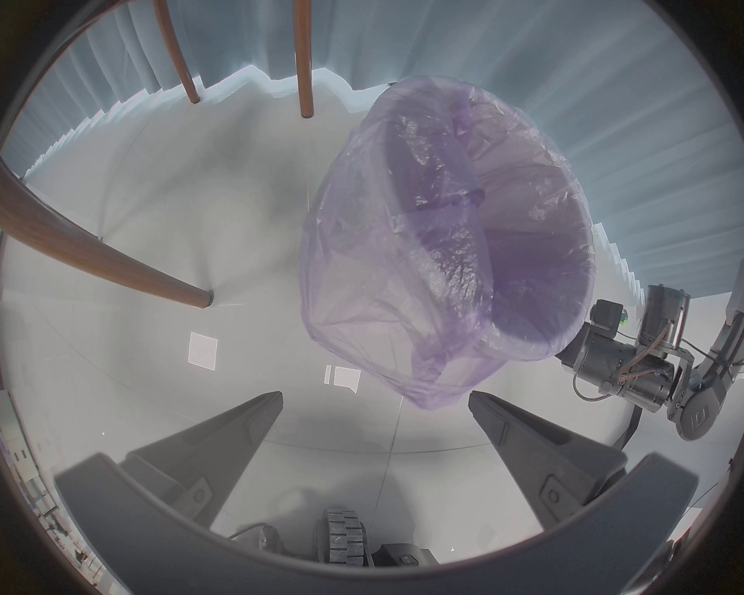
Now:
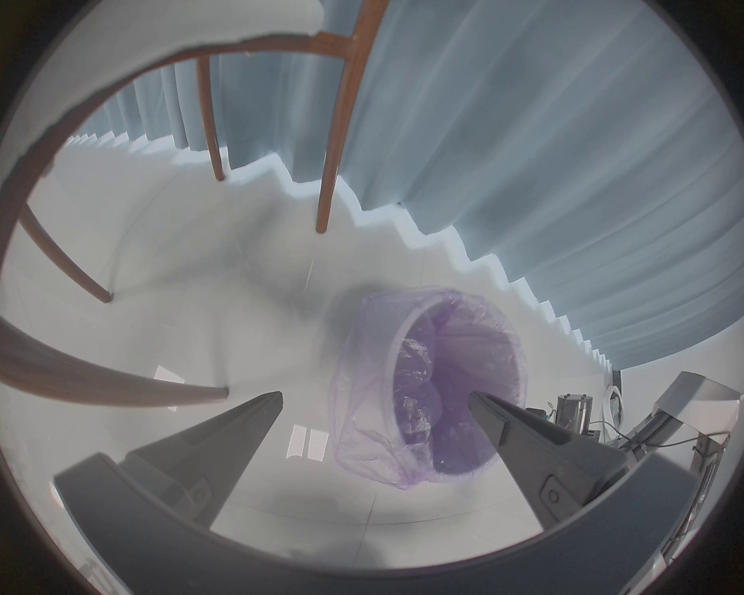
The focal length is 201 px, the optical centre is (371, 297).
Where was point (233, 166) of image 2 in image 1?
[207, 86]
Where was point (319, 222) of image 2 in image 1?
[304, 105]
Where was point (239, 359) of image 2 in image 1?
[223, 257]
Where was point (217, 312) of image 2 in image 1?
[198, 214]
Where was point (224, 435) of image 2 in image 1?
on the gripper
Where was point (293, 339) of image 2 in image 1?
[283, 224]
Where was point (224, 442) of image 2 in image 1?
on the gripper
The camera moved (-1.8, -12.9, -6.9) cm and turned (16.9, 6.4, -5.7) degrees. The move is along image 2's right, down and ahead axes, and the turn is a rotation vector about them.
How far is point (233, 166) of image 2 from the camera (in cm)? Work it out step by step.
Same point in image 1: (207, 86)
Lens distortion: too large to triangulate
Depth by eye ~ 42.0 cm
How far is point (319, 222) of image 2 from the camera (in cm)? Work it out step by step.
Same point in image 1: (304, 105)
Lens distortion: too large to triangulate
Depth by eye ~ 44.6 cm
